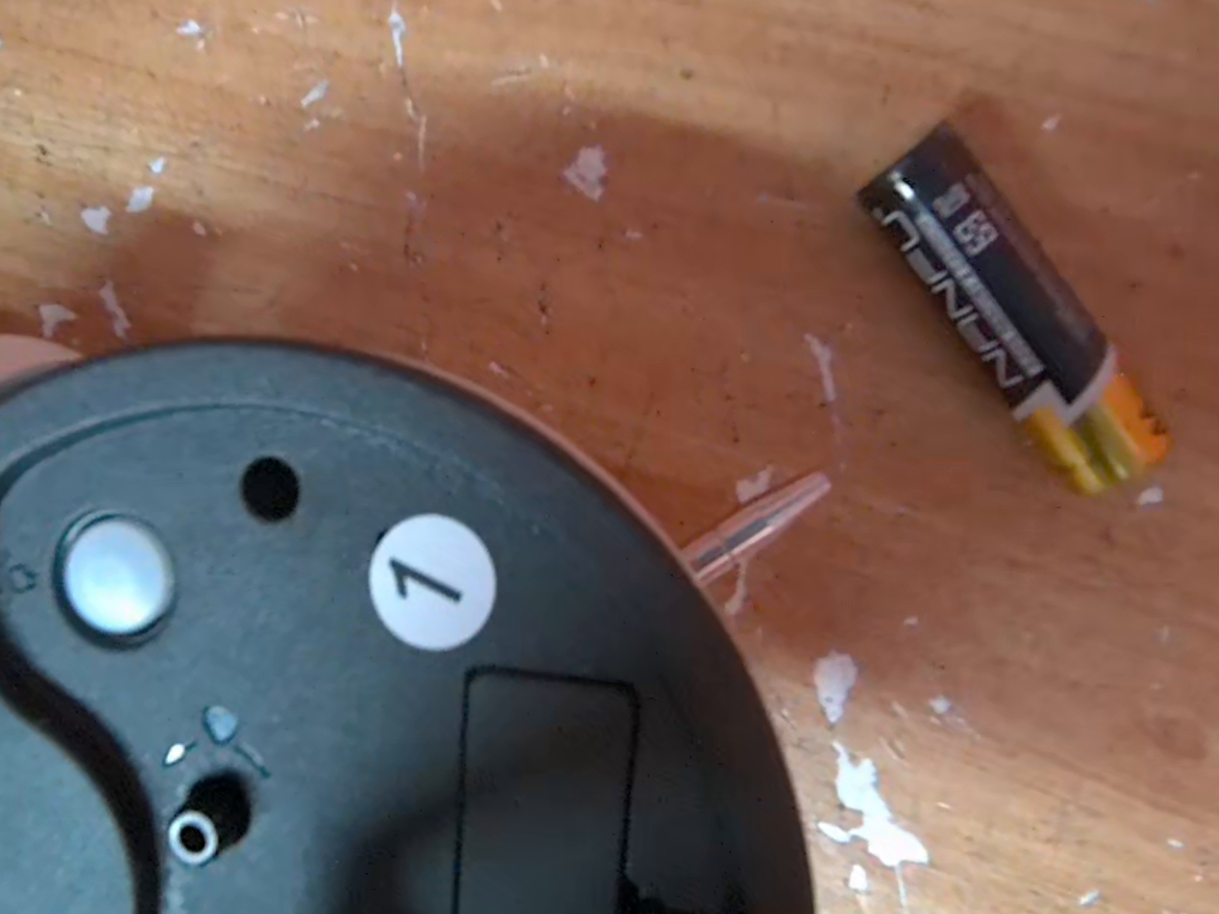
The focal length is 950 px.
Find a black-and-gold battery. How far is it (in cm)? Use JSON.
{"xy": [938, 208], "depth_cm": 12.0}
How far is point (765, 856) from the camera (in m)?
0.095
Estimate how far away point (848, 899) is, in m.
0.146
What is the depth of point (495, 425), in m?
0.094
